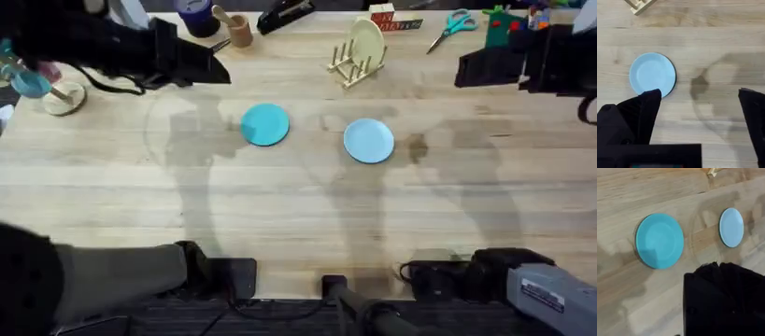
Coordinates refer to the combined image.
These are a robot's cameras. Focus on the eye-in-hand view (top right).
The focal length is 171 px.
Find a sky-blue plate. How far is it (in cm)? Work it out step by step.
Position in the image: (652, 73)
Edge pixels: (629, 71), (676, 77)
Size in pixels = √((676 − 629)² + (77 − 71)²) = 47 px
Actual size ≈ 11.7 cm
Depth = focal length × actual size ÷ size in pixels = 171 × 11.7 ÷ 47 = 42.6 cm
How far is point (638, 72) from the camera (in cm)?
41.8
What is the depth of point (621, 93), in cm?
43.1
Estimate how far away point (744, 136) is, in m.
0.410
